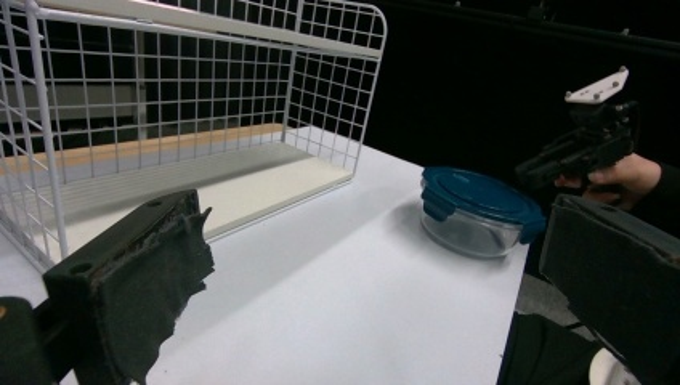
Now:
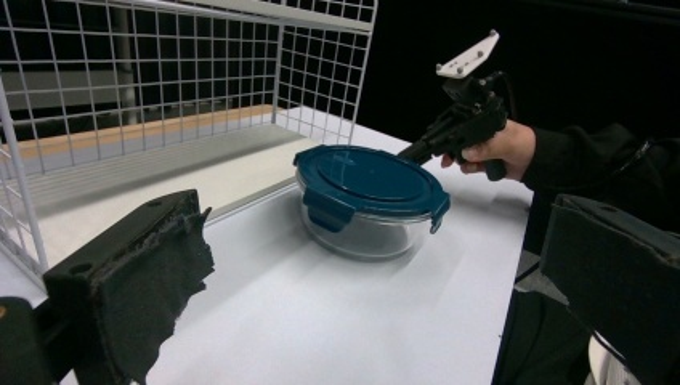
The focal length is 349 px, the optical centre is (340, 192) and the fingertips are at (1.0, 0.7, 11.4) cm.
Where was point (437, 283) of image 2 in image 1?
[439, 302]
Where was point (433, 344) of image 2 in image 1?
[435, 360]
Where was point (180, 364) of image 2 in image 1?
[187, 370]
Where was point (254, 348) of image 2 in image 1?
[260, 357]
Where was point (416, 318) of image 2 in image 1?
[418, 335]
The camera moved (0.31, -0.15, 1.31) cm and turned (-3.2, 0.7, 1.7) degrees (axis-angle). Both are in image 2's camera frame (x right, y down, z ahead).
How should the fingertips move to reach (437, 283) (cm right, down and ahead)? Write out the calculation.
Match in image 1: (439, 302)
Lens distortion: small
With the camera's turn undone = (439, 302) rotated by (3.2, -0.7, -1.7) degrees = (436, 278)
Disparity in y = 278 − 283 = -5 px, too small to triangulate
Depth ≈ 32.3 cm
Right of the camera = (x − centre x) × depth ÷ focal length = (437 − 340) × 32.3 ÷ 349 = 9.0 cm
Down from the camera = (y − centre y) × depth ÷ focal length = (283 − 192) × 32.3 ÷ 349 = 8.4 cm
From the fingertips = (right, down, depth) − fingertips = (9.0, 8.4, 32.3) − (1.0, 0.7, 11.4) = (8.0, 7.7, 20.9) cm
Between the fingers? no
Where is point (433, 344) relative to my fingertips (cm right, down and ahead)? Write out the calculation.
Match in image 1: (435, 360)
Lens distortion: small, but there's too little parallax to triangulate reliably
Depth ≈ 25.9 cm
Right of the camera = (x − centre x) × depth ÷ focal length = (433 − 340) × 25.9 ÷ 349 = 6.9 cm
Down from the camera = (y − centre y) × depth ÷ focal length = (344 − 192) × 25.9 ÷ 349 = 11.3 cm
From the fingertips = (right, down, depth) − fingertips = (6.9, 11.3, 25.9) − (1.0, 0.7, 11.4) = (5.9, 10.6, 14.5) cm
Between the fingers? no
